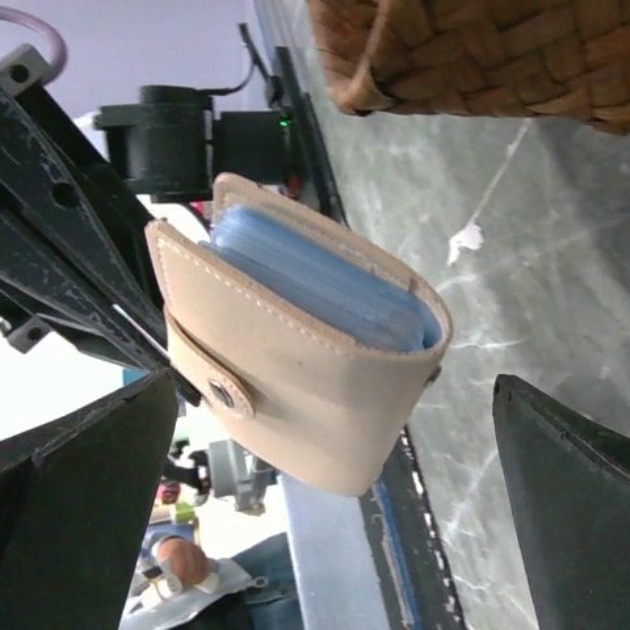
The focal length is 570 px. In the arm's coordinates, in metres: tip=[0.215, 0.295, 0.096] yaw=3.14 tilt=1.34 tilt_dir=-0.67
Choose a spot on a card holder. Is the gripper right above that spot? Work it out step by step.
Card holder: at (310, 393)
Where the gripper would land: (332, 383)
Offset right in the image ≈ 0.002 m
Offset up in the image ≈ -0.002 m
Image right, in the arm's axes = (cos(yaw), sin(yaw)) = (cos(3.14), sin(3.14)) = (-1.000, 0.002)
Image up, in the arm's axes = (-sin(yaw), cos(yaw)) = (-0.002, -1.000)
Move = offset right × image right + offset up × image up = 0.002 × (-1.000, 0.002) + (-0.002) × (-0.002, -1.000) = (-0.002, 0.002) m
Goal = tip + move = (0.215, 0.295) + (-0.002, 0.002) = (0.213, 0.297) m
Distance to move = √((-0.002)² + 0.002²) = 0.003 m
Lined up (within 0.02 m)? 0.003 < 0.02, so yes
